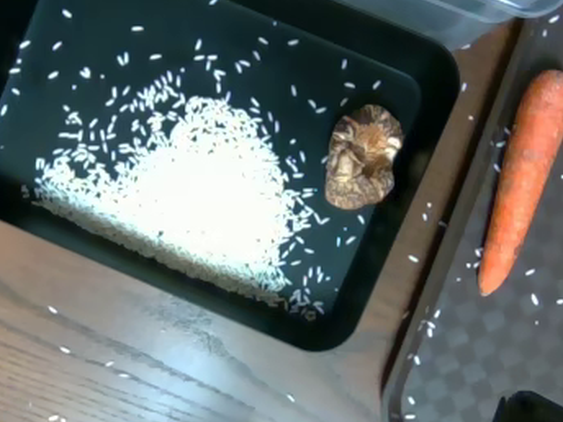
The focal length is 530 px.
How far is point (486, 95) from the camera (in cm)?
32.8
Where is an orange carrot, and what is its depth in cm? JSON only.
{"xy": [549, 100], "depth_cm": 30.0}
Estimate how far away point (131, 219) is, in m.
0.339
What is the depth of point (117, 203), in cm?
34.0
